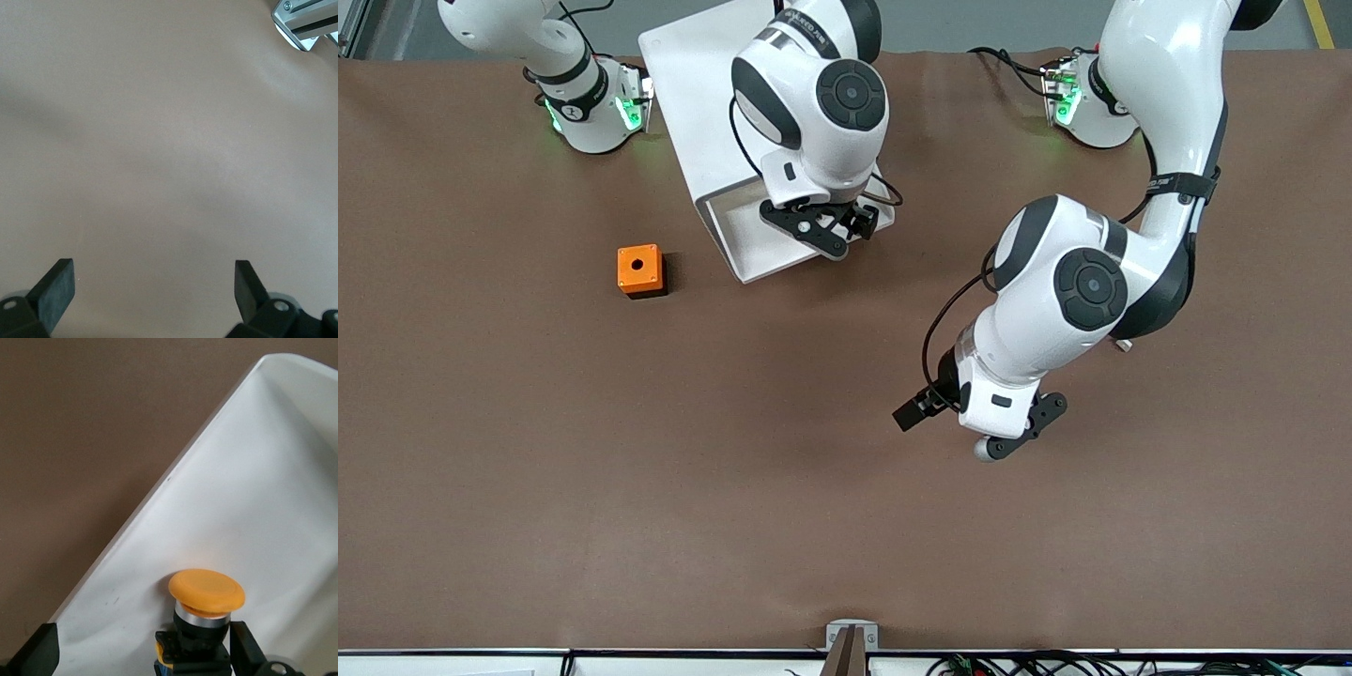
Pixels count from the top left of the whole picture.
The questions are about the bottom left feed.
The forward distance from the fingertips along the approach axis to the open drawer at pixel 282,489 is 1.6 cm.
